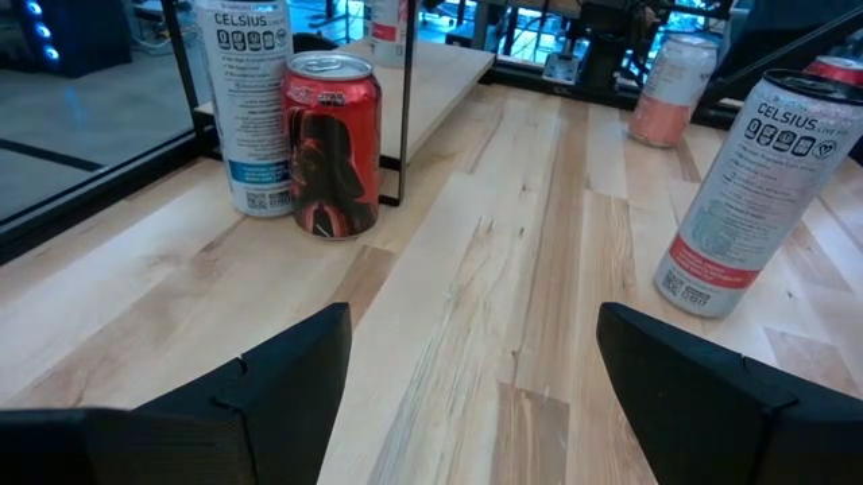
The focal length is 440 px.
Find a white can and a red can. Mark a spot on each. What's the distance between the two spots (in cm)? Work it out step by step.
White can: at (248, 100), depth ≈ 28.2 cm
Red can: at (331, 142), depth ≈ 28.1 cm
Offset across the image ≈ 6.1 cm
Depth offset = 28.2 - 28.1 = 0.1 cm
Distance = √(offset across the image² + depth offset²) = √(6.1² + 0.1²) = 6.1 cm
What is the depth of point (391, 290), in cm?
31.7
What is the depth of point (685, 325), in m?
0.32
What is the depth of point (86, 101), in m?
2.35
